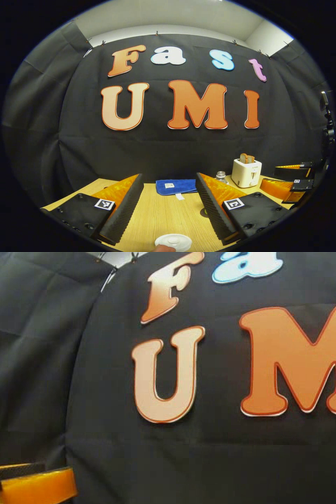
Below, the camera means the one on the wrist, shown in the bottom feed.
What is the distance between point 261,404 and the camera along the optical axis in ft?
1.760

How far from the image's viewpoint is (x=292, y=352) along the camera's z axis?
51.8 centimetres

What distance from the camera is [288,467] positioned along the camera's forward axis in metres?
0.464

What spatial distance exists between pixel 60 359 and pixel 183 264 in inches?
25.46

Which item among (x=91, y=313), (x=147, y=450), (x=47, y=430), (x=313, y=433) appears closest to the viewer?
(x=313, y=433)

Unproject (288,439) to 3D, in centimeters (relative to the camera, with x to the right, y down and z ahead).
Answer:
(24.8, 14.0, 47.9)

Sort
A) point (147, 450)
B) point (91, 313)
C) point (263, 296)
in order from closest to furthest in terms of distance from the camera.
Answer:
point (263, 296) → point (147, 450) → point (91, 313)

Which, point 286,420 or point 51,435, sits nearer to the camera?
point 286,420

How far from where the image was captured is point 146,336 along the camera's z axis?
88.2 centimetres

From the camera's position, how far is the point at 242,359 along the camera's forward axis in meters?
0.600

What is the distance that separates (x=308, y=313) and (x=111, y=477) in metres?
0.790

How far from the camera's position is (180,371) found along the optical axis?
71.9 centimetres

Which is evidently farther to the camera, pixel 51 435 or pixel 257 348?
pixel 51 435

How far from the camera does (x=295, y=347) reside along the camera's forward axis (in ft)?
1.692

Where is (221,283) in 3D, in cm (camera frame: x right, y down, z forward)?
(13.2, -33.3, 74.8)

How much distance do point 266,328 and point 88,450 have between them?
73.8 cm

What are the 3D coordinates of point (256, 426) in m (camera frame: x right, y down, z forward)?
(0.193, 0.118, 0.535)

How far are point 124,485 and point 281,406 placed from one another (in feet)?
1.867

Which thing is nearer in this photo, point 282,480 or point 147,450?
point 282,480

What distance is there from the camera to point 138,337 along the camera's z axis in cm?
91.2

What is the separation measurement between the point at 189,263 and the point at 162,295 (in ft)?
0.567

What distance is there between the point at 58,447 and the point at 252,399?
75.9cm

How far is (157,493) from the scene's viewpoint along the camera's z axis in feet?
2.254
